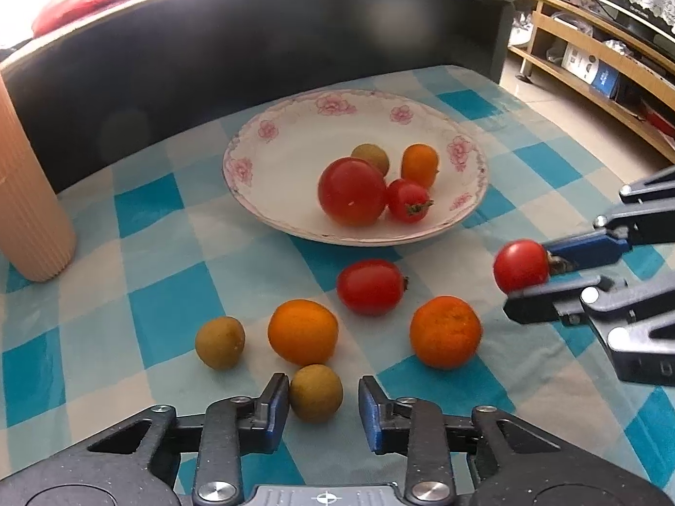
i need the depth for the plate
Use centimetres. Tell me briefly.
About 26.1 cm.
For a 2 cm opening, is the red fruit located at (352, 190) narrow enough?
No
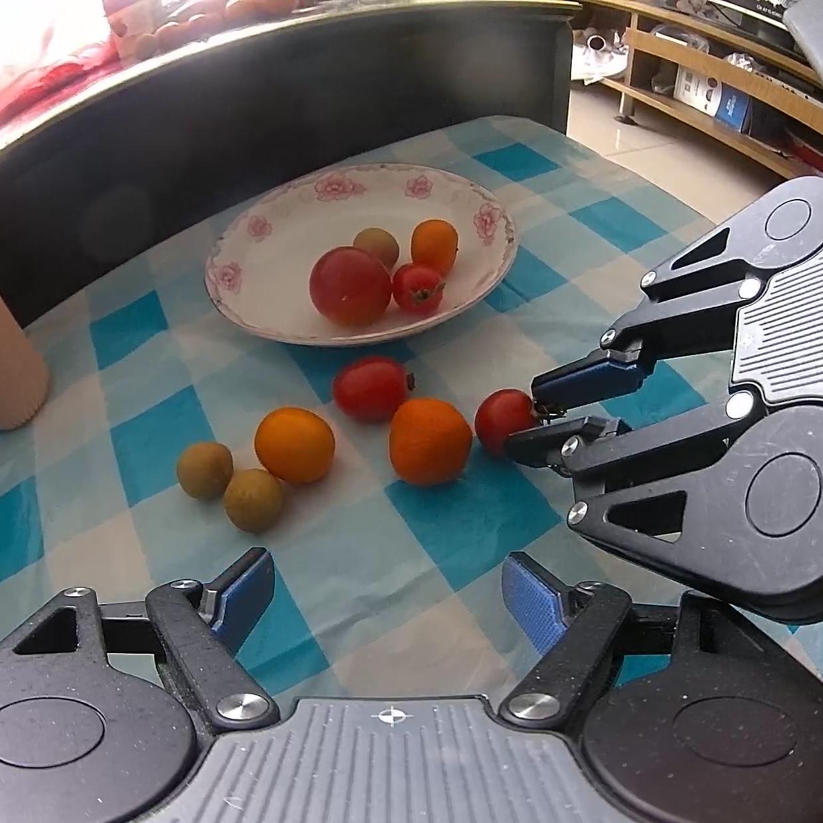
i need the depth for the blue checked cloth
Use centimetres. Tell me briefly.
About 18.9 cm.
